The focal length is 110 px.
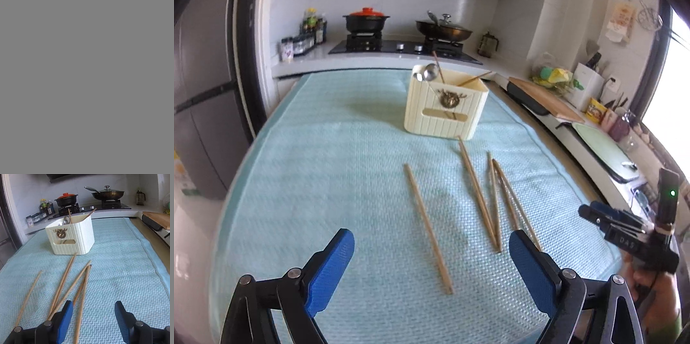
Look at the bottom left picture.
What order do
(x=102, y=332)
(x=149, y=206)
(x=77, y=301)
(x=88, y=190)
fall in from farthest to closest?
(x=88, y=190) → (x=149, y=206) → (x=77, y=301) → (x=102, y=332)

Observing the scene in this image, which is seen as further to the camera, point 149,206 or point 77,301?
point 149,206

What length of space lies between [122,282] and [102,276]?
61mm

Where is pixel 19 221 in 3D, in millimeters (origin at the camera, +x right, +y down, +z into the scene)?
(-634, -380, 848)

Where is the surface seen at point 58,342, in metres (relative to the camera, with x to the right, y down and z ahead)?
(-0.020, 0.056, 0.055)

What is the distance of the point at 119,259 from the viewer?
344 millimetres

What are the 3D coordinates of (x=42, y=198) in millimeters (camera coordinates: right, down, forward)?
(-598, -866, 1232)

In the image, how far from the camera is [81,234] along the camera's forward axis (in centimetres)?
36.0

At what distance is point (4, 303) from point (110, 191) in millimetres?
1046

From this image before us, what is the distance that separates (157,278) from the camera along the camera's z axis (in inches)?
9.53

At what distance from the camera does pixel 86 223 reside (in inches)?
14.48

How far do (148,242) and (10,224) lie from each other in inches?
43.77

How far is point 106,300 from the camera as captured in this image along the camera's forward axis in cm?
22.8

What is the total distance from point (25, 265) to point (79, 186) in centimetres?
118.3

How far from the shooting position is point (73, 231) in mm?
353

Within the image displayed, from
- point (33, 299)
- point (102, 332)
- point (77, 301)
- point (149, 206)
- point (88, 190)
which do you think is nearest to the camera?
point (102, 332)

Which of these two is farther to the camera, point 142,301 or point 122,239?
point 122,239

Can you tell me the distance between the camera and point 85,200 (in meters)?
1.229

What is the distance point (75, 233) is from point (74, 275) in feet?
0.461

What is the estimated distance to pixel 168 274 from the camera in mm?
243

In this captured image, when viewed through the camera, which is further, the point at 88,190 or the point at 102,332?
the point at 88,190

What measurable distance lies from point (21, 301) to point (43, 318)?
11.4 centimetres

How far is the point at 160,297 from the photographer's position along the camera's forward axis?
0.196 metres
